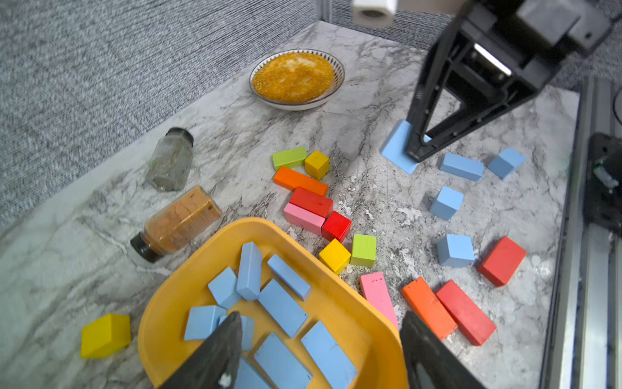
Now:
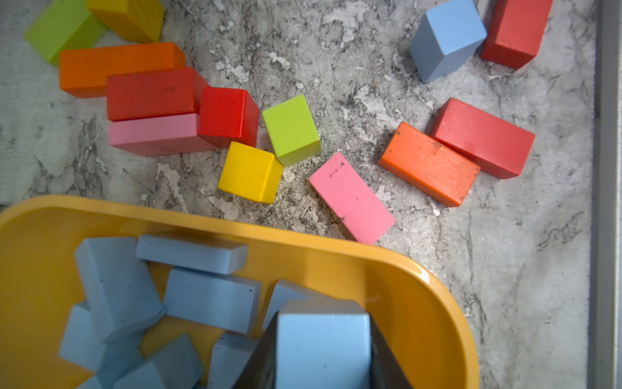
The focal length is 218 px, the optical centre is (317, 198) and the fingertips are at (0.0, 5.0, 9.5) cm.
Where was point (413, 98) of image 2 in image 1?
[431, 268]
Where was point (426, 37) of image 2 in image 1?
[444, 244]
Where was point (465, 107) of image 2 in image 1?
[458, 289]
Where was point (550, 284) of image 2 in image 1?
out of view
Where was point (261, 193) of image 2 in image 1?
[337, 268]
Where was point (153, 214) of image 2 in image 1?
[297, 246]
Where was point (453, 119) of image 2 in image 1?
[449, 291]
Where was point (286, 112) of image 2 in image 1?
[364, 240]
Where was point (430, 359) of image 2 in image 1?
out of view
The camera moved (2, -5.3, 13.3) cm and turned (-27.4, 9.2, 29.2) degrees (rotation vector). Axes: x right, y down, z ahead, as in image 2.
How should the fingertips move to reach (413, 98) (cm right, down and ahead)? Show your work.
Match in image 1: (431, 268)
Lens distortion: small
With the camera's turn undone = (431, 268) rotated by (27.4, -9.2, -29.2) degrees = (385, 111)
Disparity in x = 385 − 413 = -28 px
Pixels from centre = 385 − 317 = 68 px
Depth = (focal length × move right − pixels from centre × move ahead) ÷ disparity = (218 × 2 − 68 × 13.3) ÷ (-28) = (436 − 904.4) ÷ (-28) = -468.4 ÷ (-28) = 16.7 cm
Right of the camera ≈ 7.3 cm
Down from the camera ≈ -7.2 cm
Offset = (right, down, depth) − fingertips = (7.3, -7.2, 16.7) − (0.0, 5.0, 9.5) = (7.3, -12.2, 7.2) cm
Would the fingertips close on that exact spot? no
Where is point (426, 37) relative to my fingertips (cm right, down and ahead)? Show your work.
Match in image 1: (444, 244)
Lens distortion: small, but non-square pixels can throw off triangulation
Estimated depth ≈ 14.2 cm
Right of the camera ≈ 7.1 cm
Down from the camera ≈ -9.8 cm
Offset = (right, down, depth) − fingertips = (7.1, -9.8, 14.2) − (0.0, 5.0, 9.5) = (7.1, -14.8, 4.7) cm
Would the fingertips close on that exact spot? no
